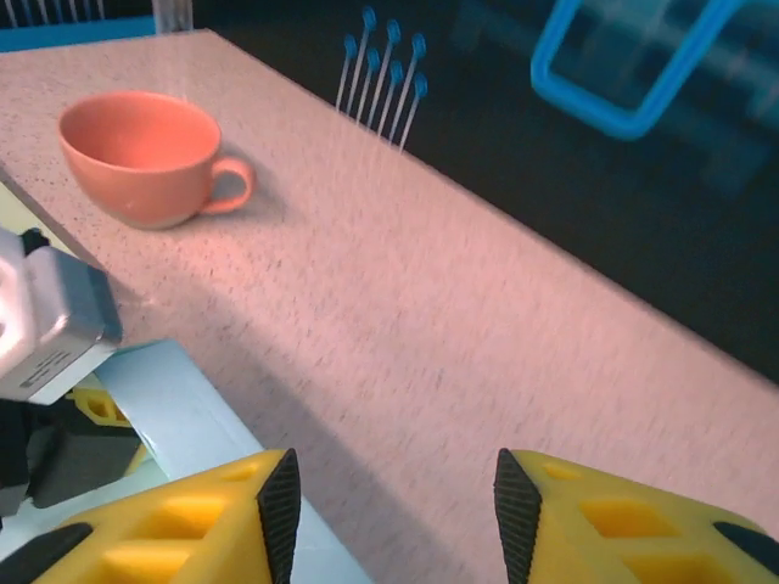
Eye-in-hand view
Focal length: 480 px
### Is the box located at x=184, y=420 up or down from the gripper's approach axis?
down

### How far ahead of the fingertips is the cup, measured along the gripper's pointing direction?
roughly 14.4 in

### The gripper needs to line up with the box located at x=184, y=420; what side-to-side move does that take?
left by 3.5 in

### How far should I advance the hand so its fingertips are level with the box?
roughly 3.4 in

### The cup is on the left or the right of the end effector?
left

